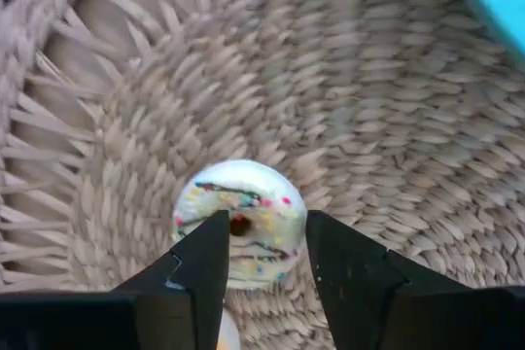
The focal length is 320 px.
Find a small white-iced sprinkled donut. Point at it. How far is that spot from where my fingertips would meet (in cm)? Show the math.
Where the fingertips would meet: pixel (275, 226), depth ≈ 10.9 cm
Small white-iced sprinkled donut: pixel (241, 203), depth ≈ 10.6 cm
Forward = object depth - fingertip depth = 10.6 - 10.9 = -0.3 cm
Right of the fingertips ≈ -1.2 cm
Down from the fingertips ≈ -0.8 cm
Distance = sqrt(forward^2 + right^2 + down^2) = sqrt((-0.3)^2 + (-1.2)^2 + (-0.8)^2) = 1.5 cm
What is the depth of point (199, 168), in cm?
12.5
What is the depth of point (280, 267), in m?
0.110
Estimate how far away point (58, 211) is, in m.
0.136
